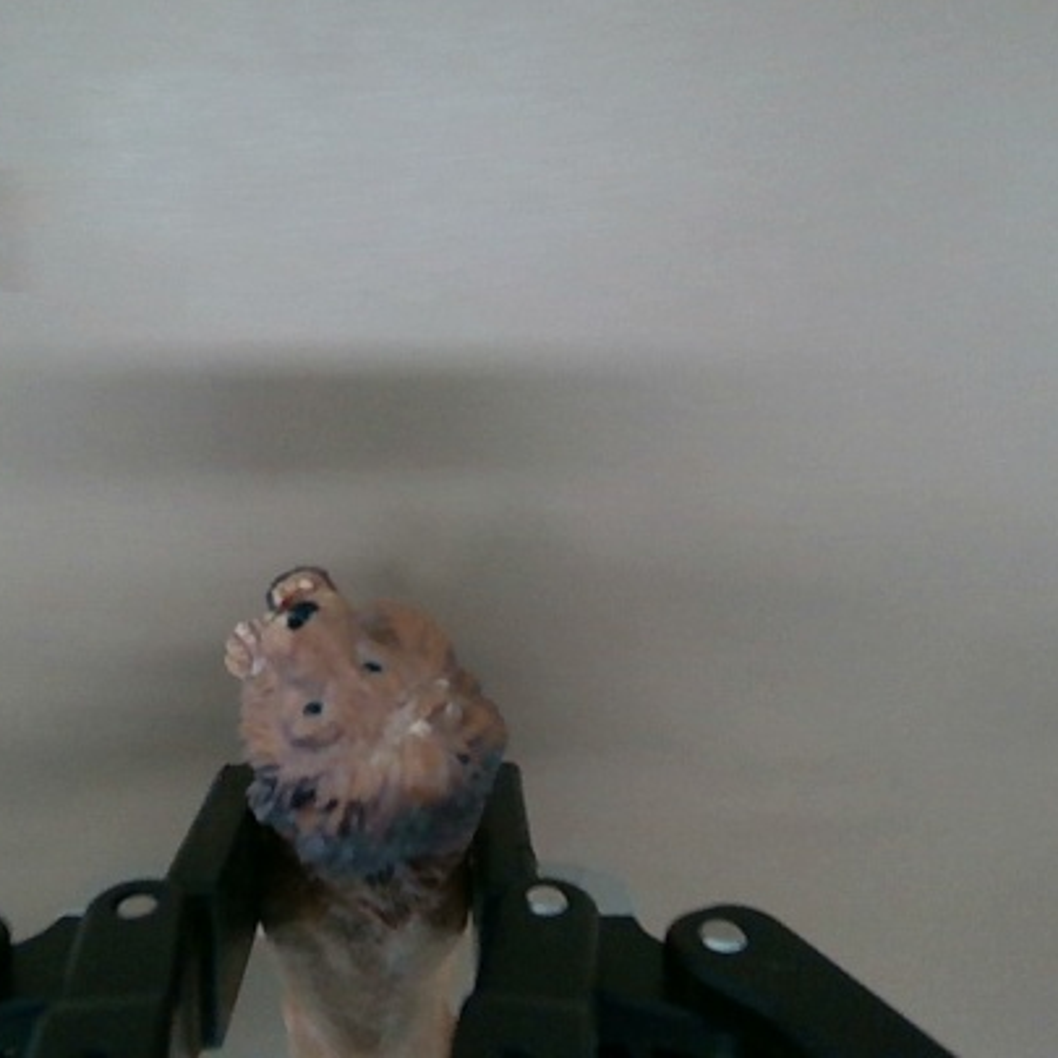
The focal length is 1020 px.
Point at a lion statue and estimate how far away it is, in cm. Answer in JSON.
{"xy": [364, 735], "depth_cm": 12.4}
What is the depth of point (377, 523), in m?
0.27
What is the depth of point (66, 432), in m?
0.26
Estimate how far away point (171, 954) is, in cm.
10.9
